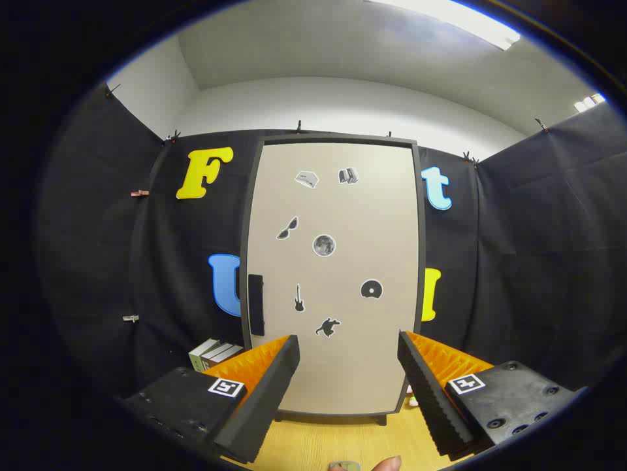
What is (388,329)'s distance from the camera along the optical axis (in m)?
0.36

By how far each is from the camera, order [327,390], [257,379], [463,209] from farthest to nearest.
[463,209] > [327,390] > [257,379]

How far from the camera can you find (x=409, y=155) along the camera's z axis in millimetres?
415

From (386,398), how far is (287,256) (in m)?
0.43

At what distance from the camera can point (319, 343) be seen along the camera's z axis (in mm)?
374

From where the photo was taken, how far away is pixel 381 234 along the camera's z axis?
0.40 m

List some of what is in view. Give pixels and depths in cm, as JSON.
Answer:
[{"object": "dark vertical handle", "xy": [257, 305], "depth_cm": 39.7}]

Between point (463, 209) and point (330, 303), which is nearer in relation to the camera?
point (330, 303)

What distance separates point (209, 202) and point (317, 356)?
2.870 feet

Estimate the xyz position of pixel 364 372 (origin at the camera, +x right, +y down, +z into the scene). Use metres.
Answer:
(0.093, 0.325, 0.347)

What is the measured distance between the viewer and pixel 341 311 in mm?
382

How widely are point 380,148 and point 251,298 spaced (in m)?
0.46

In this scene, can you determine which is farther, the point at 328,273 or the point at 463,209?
the point at 463,209

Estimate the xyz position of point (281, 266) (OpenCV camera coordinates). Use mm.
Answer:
(-63, 69, 414)

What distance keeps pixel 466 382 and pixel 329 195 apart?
412 mm

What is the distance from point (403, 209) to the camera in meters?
0.40

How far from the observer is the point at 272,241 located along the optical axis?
426 millimetres

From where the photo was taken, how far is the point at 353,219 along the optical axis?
1.351 feet
